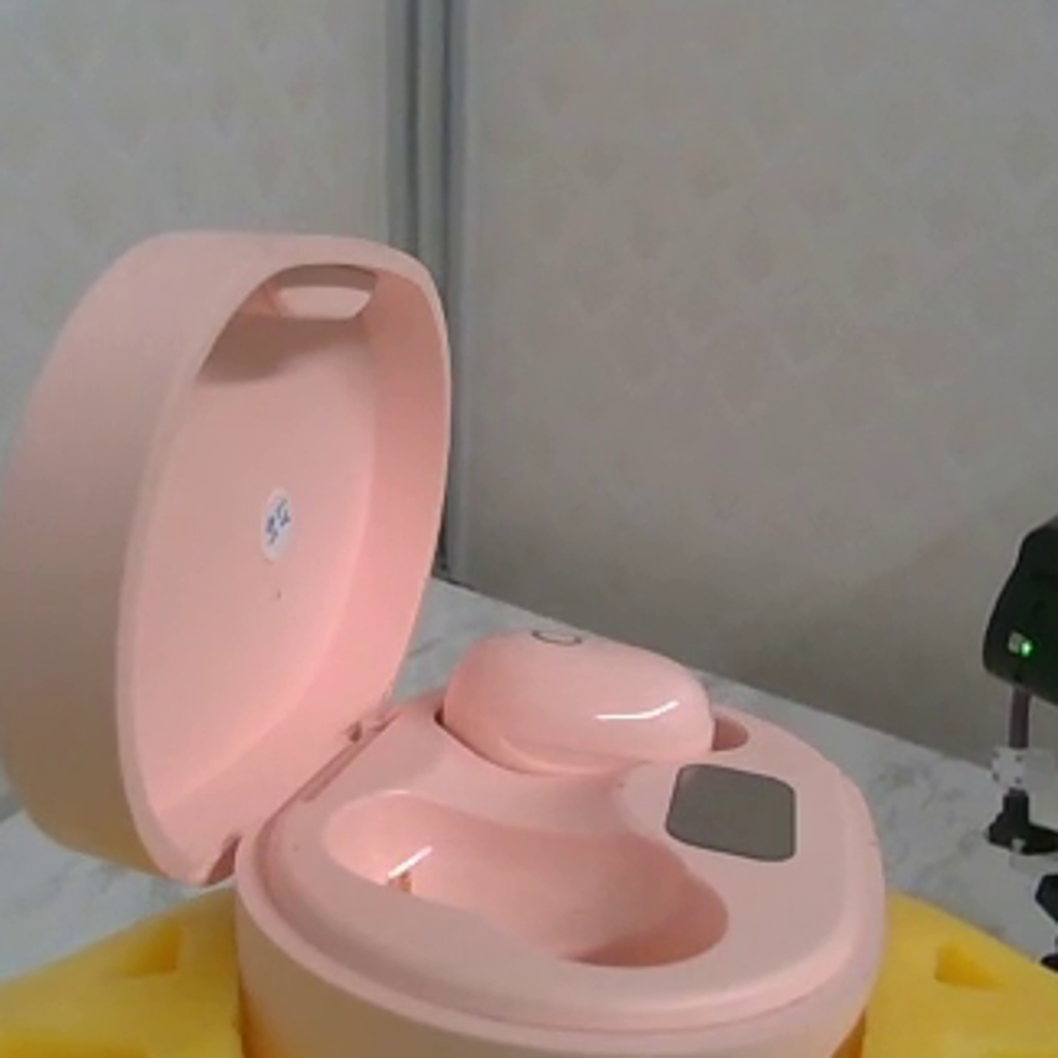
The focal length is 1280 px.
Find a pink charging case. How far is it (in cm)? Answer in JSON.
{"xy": [556, 984], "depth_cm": 6.8}
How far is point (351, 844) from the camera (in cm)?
8.4
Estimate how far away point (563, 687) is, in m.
0.098
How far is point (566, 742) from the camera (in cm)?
9.5
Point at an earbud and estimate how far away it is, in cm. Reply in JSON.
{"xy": [540, 703], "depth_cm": 9.7}
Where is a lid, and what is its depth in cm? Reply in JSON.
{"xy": [220, 491], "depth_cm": 10.6}
